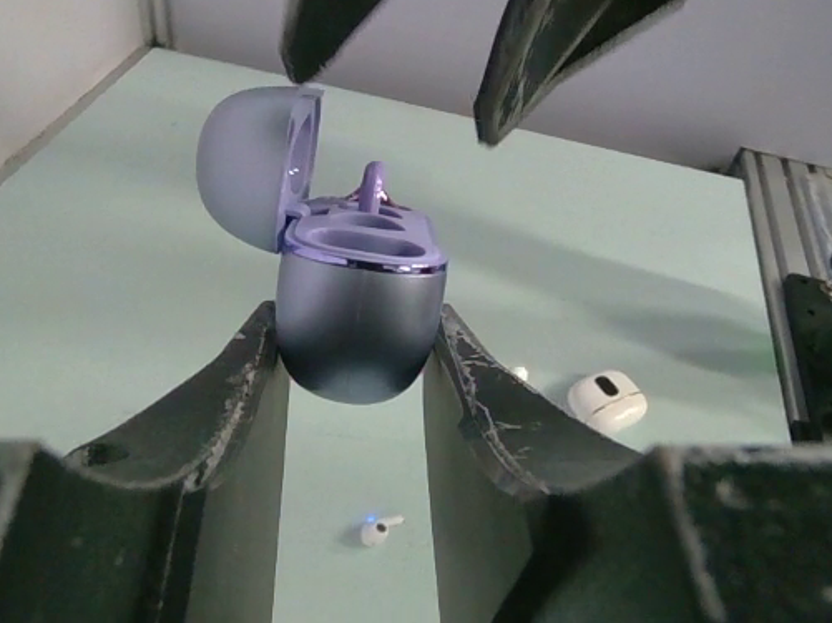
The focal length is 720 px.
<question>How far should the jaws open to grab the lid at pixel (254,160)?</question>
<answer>1.9 cm.</answer>
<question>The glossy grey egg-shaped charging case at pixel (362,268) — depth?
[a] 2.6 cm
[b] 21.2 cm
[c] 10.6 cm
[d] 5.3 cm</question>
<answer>c</answer>
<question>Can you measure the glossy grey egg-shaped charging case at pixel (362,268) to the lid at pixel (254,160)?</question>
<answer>2.5 cm.</answer>
